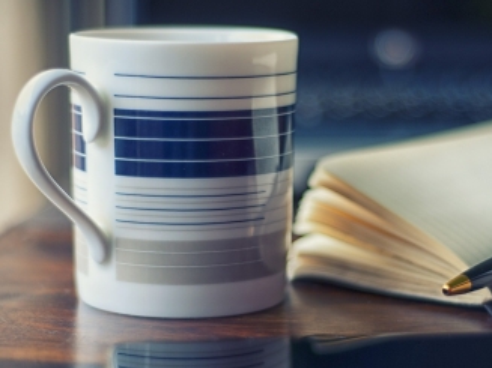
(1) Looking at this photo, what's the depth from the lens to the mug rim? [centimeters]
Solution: 52.4 centimeters.
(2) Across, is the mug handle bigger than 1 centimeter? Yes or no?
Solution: Yes.
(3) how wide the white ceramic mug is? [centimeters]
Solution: 9.1 centimeters.
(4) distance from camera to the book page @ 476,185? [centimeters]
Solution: 56.5 centimeters.
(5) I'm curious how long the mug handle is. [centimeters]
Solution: 6.7 centimeters.
